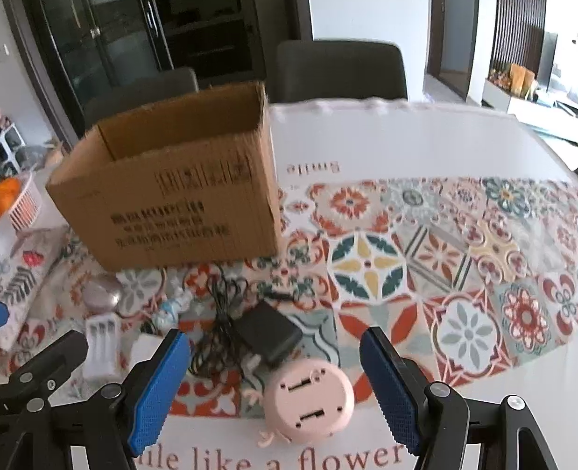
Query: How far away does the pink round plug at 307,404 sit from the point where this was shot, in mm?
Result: 186 millimeters.
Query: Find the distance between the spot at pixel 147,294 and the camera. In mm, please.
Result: 303 millimeters.
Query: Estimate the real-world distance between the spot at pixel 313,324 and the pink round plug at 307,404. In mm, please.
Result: 91 millimeters.
